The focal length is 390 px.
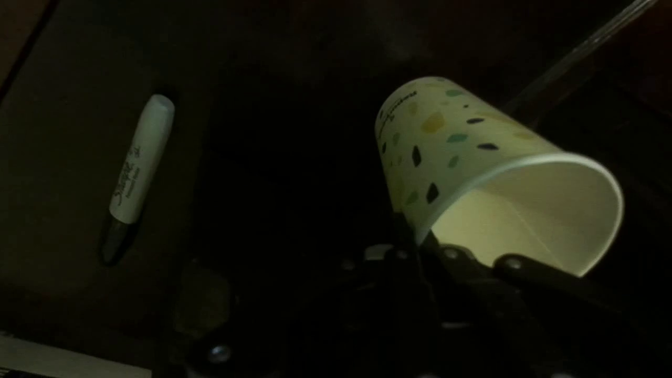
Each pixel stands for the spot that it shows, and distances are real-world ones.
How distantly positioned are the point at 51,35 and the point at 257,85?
0.102 meters

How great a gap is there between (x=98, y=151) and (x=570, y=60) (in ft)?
0.980

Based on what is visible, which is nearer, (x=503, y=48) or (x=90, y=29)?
(x=90, y=29)

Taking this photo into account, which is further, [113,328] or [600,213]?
[113,328]

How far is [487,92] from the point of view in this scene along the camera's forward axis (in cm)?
25.4

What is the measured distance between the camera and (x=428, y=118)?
0.174 metres

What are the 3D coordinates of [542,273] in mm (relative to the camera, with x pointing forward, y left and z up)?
(113, -60, -24)

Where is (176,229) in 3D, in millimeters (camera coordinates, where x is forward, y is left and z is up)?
(285, 120, -28)

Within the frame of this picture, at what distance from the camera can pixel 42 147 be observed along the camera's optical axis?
0.744 feet

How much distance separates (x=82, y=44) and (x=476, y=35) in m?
0.214

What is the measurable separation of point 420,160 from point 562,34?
15.2 cm

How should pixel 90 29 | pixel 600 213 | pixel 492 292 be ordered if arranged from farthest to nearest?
pixel 90 29, pixel 600 213, pixel 492 292

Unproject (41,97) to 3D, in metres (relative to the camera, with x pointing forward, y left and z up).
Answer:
(0.209, 0.161, 0.051)

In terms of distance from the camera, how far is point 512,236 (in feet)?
0.612

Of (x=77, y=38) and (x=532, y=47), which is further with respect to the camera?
(x=532, y=47)

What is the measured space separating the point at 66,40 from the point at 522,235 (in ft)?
0.802

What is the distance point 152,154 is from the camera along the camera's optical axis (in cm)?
22.0

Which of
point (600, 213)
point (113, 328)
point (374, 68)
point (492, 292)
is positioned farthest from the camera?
point (113, 328)

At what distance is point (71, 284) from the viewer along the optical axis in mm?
305

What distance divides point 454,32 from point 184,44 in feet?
0.492

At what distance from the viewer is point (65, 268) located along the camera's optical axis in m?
0.292

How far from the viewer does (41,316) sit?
1.064 feet

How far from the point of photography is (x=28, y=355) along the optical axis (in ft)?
1.073
